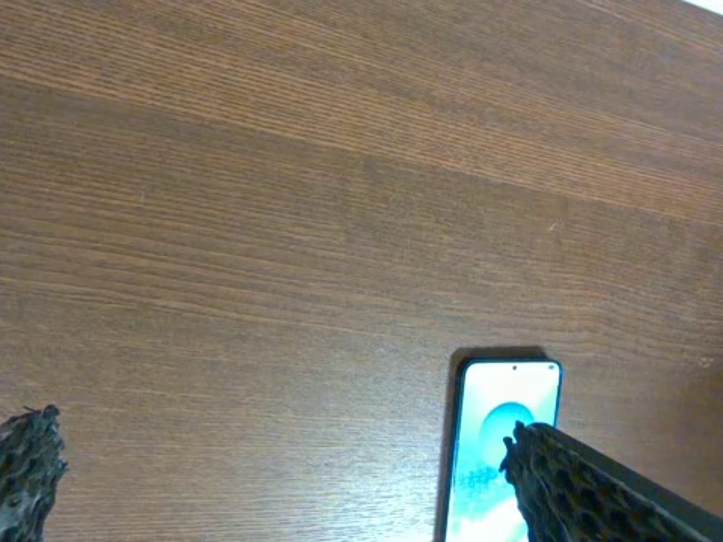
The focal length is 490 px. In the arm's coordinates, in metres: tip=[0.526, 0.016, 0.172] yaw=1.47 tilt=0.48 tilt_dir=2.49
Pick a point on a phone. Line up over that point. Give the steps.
Phone: at (509, 389)
Going straight down, the gripper lands at: (206, 316)
Error right in the picture ≈ 0.194 m
Error up in the picture ≈ -0.052 m
Picture right, in the arm's axes = (cos(yaw), sin(yaw)) = (cos(1.47), sin(1.47)) = (0.101, 0.995)
Picture up, in the arm's axes = (-sin(yaw), cos(yaw)) = (-0.995, 0.101)
Move = error right × picture right + error up × picture up = 0.194 × (0.101, 0.995) + (-0.052) × (-0.995, 0.101) = (0.071, 0.188) m
New position = tip + move = (0.526, 0.016) + (0.071, 0.188) = (0.597, 0.204) m
Distance to move = √(0.071² + 0.188²) = 0.201 m
Lined up already (within 0.02 m)? 0.201 ≥ 0.02, so no
